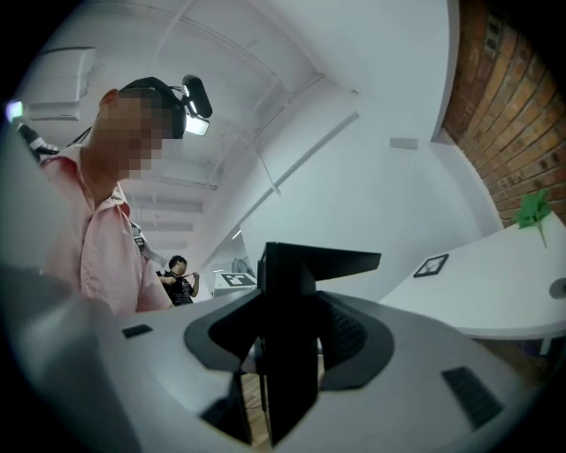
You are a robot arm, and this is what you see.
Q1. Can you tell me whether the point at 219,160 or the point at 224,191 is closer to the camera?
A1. point at 219,160

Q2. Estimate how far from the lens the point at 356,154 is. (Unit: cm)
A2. 107

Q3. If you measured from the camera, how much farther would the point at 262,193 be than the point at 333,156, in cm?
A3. 60

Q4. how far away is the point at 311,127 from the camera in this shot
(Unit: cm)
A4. 132

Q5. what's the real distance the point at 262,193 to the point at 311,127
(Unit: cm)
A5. 104

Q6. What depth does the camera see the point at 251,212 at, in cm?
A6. 204

